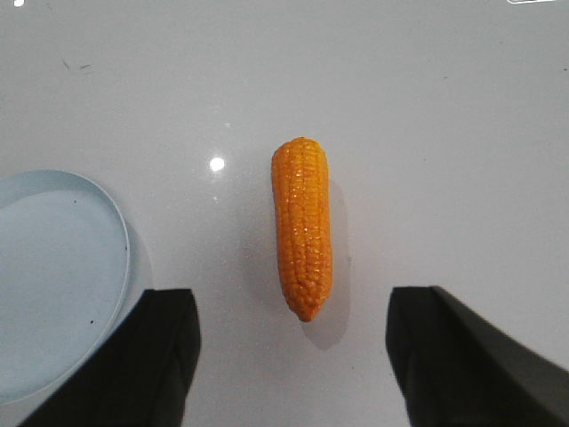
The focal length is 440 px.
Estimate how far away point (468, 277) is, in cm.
31.9
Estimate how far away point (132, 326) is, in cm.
9.5
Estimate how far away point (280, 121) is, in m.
0.392
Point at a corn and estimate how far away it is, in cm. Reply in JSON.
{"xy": [302, 227], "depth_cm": 30.5}
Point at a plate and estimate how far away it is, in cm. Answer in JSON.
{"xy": [54, 266], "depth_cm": 36.0}
